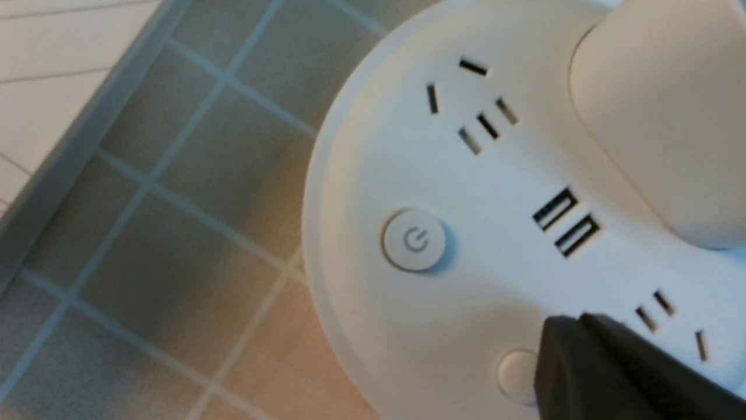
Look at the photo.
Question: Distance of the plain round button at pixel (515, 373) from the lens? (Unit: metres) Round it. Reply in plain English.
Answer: The camera sees the plain round button at pixel (515, 373) at a depth of 0.13 m.

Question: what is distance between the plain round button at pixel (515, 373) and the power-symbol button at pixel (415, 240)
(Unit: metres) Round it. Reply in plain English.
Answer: The vector from the plain round button at pixel (515, 373) to the power-symbol button at pixel (415, 240) has a length of 0.04 m.

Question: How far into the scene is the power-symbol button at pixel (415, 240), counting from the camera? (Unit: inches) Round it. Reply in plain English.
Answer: The power-symbol button at pixel (415, 240) lies at roughly 5 in from the camera.

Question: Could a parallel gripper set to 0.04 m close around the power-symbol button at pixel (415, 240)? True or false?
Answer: True.

